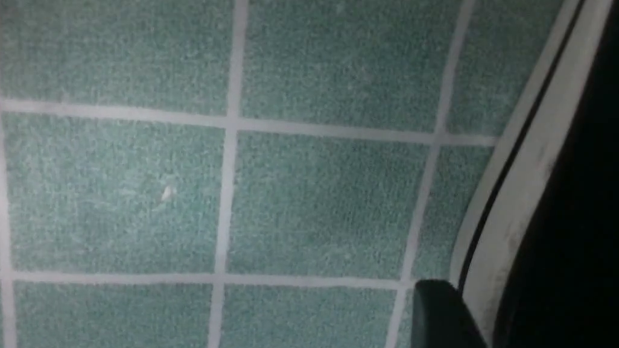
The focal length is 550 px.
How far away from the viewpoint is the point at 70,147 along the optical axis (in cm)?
11.8

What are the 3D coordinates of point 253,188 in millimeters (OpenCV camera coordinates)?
(-13, 3, 128)

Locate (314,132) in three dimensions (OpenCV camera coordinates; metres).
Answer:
(0.001, -0.010, 0.126)

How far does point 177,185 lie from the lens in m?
0.125

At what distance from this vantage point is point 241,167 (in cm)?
12.6

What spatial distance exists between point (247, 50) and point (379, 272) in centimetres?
6.5

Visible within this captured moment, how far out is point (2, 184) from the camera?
118 millimetres

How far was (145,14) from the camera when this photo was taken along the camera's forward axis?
112 millimetres

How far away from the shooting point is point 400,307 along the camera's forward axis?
0.146 m

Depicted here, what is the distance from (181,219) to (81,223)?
0.89 inches

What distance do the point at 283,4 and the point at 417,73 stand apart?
0.111 ft

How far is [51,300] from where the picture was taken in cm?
12.9

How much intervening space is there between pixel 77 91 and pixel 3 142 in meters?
0.019

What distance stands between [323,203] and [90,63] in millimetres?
61

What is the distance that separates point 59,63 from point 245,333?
3.12 inches

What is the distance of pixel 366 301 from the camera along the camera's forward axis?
14.4cm

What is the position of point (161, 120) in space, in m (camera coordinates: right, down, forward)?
(-0.033, -0.012, 0.120)

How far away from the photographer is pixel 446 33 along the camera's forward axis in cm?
12.3
